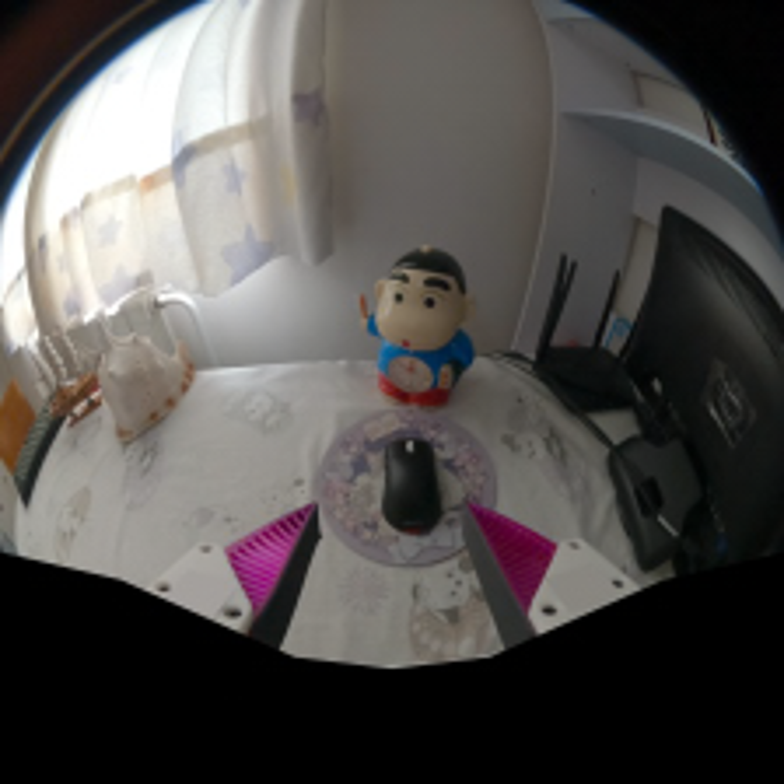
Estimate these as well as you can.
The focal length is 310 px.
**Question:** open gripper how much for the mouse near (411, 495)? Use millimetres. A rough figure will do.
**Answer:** roughly 56 millimeters

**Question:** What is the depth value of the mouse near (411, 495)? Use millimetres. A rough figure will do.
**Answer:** roughly 324 millimeters

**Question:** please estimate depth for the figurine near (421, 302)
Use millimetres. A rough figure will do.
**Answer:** roughly 335 millimeters

